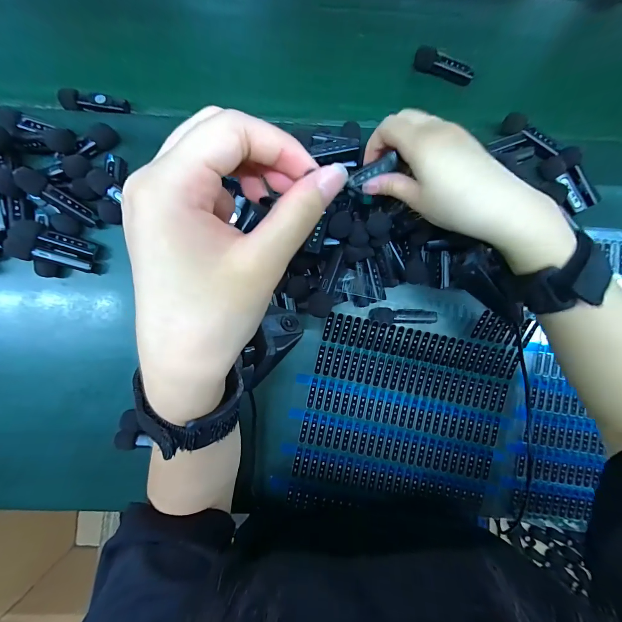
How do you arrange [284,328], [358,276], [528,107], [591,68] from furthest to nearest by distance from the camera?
[528,107] → [591,68] → [358,276] → [284,328]

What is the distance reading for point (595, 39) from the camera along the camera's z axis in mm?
571

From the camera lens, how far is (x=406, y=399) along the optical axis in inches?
12.61

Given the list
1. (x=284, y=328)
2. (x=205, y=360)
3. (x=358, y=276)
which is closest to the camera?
(x=205, y=360)

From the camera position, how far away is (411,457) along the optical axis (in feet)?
1.048

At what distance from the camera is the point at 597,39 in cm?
56.9

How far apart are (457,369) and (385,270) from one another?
0.416 feet

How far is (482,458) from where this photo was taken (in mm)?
320

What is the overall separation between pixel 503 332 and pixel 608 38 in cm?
67.2

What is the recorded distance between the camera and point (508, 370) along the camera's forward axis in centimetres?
31.6

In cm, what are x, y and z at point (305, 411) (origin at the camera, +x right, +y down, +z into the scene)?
(-0.6, 10.5, 31.8)

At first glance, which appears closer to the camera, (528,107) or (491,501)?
(491,501)

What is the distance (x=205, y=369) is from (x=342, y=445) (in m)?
0.247

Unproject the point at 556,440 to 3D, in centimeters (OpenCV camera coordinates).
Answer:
(25.9, 13.7, 32.1)

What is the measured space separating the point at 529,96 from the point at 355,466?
89.3 centimetres

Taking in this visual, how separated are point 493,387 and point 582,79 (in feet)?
2.318

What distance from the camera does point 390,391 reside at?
32.0 centimetres

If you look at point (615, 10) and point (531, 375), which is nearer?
point (531, 375)

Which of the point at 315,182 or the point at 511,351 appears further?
the point at 511,351

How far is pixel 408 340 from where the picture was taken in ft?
1.013

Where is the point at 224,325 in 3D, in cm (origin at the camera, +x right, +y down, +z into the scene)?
(-3.1, 0.5, 10.8)

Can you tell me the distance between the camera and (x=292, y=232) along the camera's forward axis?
0.380 ft

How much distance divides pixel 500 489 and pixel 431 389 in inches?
5.07
